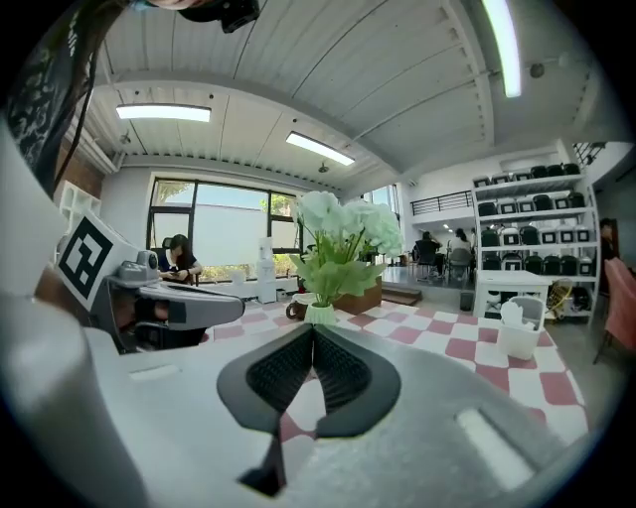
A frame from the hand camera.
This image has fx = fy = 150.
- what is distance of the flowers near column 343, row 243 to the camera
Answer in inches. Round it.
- about 7 inches
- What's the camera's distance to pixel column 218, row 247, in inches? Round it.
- about 114 inches
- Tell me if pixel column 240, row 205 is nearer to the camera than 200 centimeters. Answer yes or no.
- no
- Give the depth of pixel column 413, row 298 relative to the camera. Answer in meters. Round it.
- about 2.57 meters
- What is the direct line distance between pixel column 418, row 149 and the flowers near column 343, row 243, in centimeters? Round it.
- about 336 centimeters
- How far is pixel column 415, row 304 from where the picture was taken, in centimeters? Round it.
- about 242 centimeters
